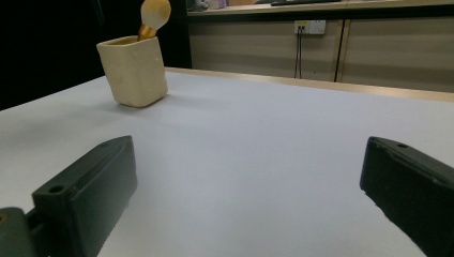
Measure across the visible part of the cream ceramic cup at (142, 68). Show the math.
Physical span ≈ 9.5 cm
Edges: (107, 78), (162, 64)
Apparent span = √((162 - 107)² + (78 - 64)²) = 57 px
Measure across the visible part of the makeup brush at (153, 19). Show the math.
Physical span ≈ 4.1 cm
Edges: (141, 18), (166, 22)
Apparent span = √((166 - 141)² + (22 - 18)²) = 25 px
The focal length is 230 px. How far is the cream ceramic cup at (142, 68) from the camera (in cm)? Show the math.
Depth = focal length × physical span / apparent span = 230 × 9.5 / 57 = 38.3 cm
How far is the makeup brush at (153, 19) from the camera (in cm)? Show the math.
Depth = focal length × physical span / apparent span = 230 × 4.1 / 25 = 37.7 cm
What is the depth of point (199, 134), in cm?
31.7
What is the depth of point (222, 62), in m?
1.71
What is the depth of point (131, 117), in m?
0.38
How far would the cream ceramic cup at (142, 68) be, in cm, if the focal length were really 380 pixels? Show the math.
Depth = focal length × physical span / apparent span = 380 × 9.5 / 57 = 63.3 cm
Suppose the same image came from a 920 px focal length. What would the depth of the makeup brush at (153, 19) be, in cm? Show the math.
Depth = focal length × physical span / apparent span = 920 × 4.1 / 25 = 150.9 cm
